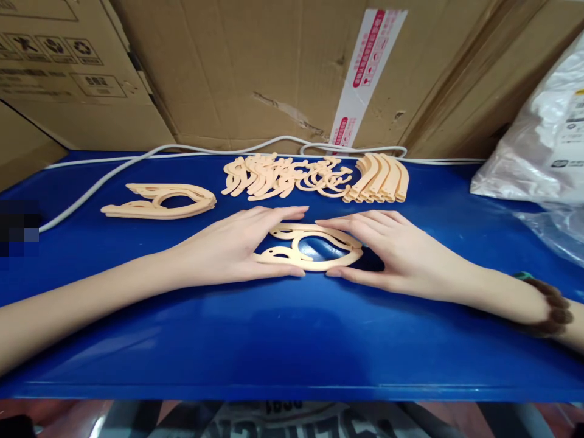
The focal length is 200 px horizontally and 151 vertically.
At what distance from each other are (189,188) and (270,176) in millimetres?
118

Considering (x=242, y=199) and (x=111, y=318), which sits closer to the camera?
(x=111, y=318)

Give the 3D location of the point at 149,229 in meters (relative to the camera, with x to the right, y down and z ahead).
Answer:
(-0.179, 0.016, 0.243)

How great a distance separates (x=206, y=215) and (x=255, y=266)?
130 mm

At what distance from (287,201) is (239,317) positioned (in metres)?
0.190

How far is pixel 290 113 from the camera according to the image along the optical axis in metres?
0.310

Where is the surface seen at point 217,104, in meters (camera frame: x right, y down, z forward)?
(-0.115, -0.234, 0.297)

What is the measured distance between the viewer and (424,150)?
36.9cm

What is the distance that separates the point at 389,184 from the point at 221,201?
0.243 metres

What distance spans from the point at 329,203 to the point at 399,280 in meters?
0.161

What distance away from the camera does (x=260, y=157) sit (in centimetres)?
32.8

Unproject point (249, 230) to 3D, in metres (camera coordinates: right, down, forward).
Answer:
(-0.039, 0.014, 0.180)

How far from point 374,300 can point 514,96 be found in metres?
0.409

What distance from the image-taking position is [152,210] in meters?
0.246

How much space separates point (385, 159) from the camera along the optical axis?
331 mm

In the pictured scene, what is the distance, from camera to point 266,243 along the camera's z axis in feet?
0.747

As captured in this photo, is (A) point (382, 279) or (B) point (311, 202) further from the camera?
(B) point (311, 202)

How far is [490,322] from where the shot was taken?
187 mm

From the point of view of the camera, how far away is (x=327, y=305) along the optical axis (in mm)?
188

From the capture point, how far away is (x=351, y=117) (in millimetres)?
317
